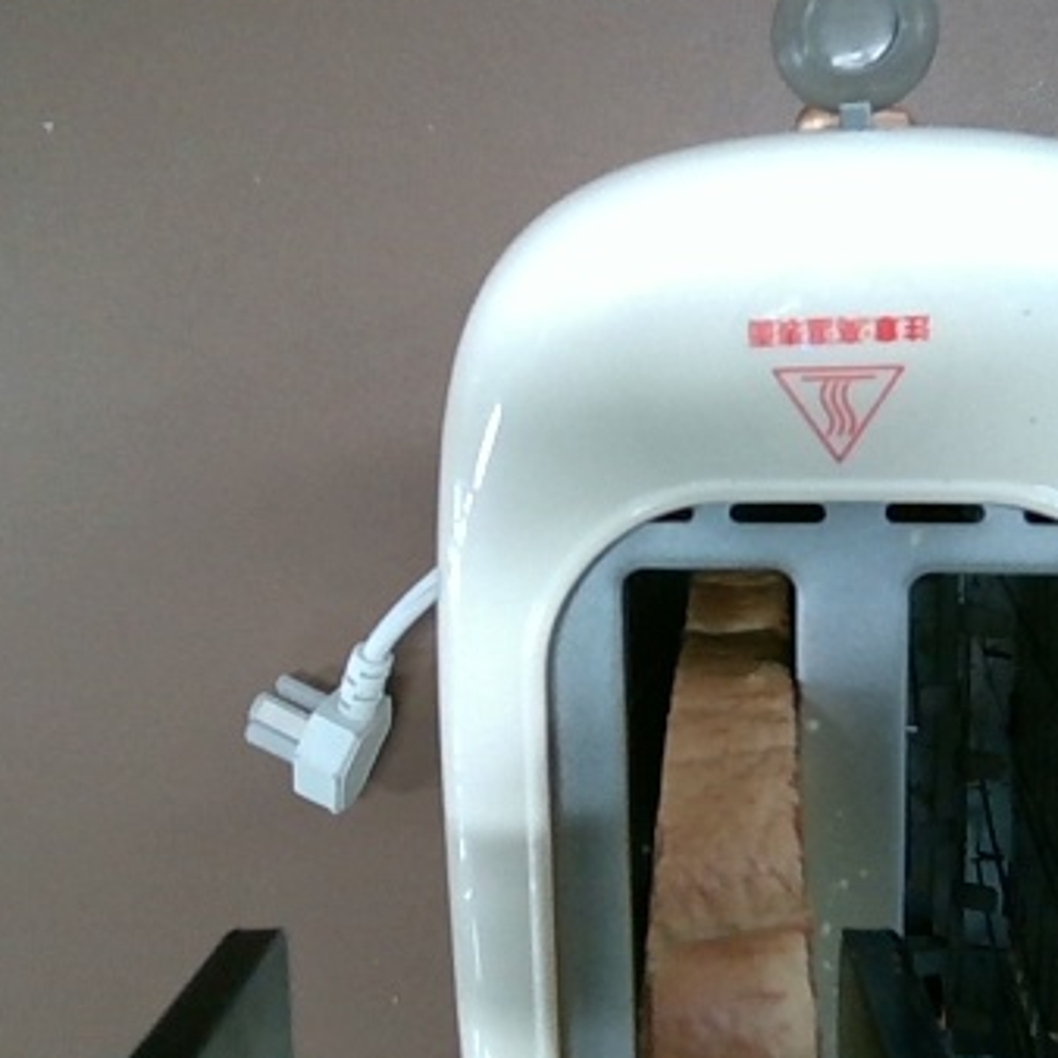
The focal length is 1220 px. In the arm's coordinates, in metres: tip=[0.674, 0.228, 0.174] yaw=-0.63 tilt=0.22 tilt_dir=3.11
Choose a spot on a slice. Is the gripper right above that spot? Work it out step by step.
Slice: at (730, 849)
Spot straight below the gripper: (598, 892)
Offset right in the image ≈ 0.024 m
Offset up in the image ≈ 0.026 m
Image right, in the arm's axes = (cos(yaw), sin(yaw)) = (cos(-0.63), sin(-0.63)) = (0.808, -0.589)
Image up, in the arm's axes = (-sin(yaw), cos(yaw)) = (0.589, 0.808)
Move = offset right × image right + offset up × image up = 0.024 × (0.808, -0.589) + 0.026 × (0.589, 0.808) = (0.035, 0.007) m
New position = tip + move = (0.674, 0.228) + (0.035, 0.007) = (0.709, 0.235) m
Length of the move = √(0.035² + 0.007²) = 0.036 m
Lined up (within 0.02 m)? 0.036 ≥ 0.02, so no
